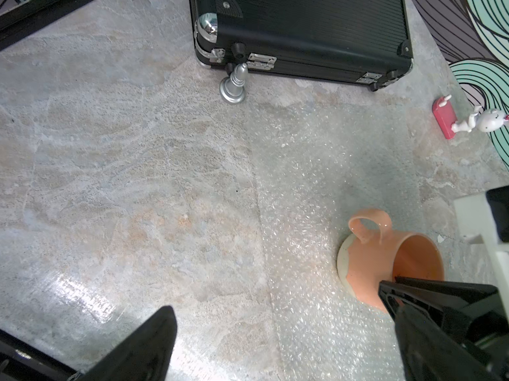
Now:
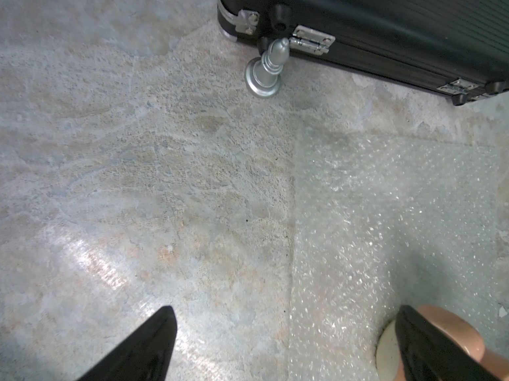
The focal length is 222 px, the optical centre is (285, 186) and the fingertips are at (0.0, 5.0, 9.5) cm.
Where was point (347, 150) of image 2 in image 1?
[299, 133]
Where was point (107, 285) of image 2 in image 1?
[146, 247]
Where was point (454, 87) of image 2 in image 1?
[366, 79]
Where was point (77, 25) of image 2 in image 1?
[101, 72]
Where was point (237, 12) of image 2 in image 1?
[210, 50]
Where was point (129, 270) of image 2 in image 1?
[159, 235]
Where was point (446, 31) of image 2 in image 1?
[348, 43]
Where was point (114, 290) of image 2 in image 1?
[151, 250]
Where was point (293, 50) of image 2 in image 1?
[250, 69]
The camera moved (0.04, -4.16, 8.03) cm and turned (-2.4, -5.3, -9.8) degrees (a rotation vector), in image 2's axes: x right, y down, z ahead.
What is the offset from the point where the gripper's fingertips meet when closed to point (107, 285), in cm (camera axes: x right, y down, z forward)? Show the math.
In image 1: (146, 247)
Lens distortion: small
Without the rotation = (146, 247) rotated by (2.4, 5.3, 9.8) degrees = (167, 213)
Shift in y = 213 - 285 = -72 px
Pixels from centre = 213 - 186 = 27 px
Depth = (focal length × move down - pixels from centre × move ahead) / shift = (222 × (-4.16) - 27 × 8.03) / (-72) = (-923.52 - 216.81) / (-72) = -1140.33 / (-72) = 15.8 cm
Right of the camera ≈ -12.7 cm
Down from the camera ≈ 6.6 cm
From the fingertips = (right, down, depth) - fingertips = (-12.7, 6.6, 15.8) - (0.0, 5.0, 9.5) = (-12.7, 1.6, 6.3) cm
Between the fingers? no
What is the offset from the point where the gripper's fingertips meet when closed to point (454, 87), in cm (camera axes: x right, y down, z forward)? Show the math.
In image 1: (366, 79)
Lens distortion: small
Without the rotation = (366, 79) rotated by (2.4, 5.3, 9.8) degrees = (411, 81)
Shift in x = 411 - 454 = -43 px
Pixels from centre = 411 - 285 = 126 px
Depth = (focal length × move right - pixels from centre × move ahead) / shift = (222 × 0.04 - 126 × 8.03) / (-43) = (8.88 - 1011.78) / (-43) = -1002.9 / (-43) = 23.3 cm
Right of the camera ≈ 17.8 cm
Down from the camera ≈ -9.8 cm
From the fingertips = (right, down, depth) - fingertips = (17.8, -9.8, 23.3) - (0.0, 5.0, 9.5) = (17.8, -14.8, 13.8) cm
Between the fingers? no
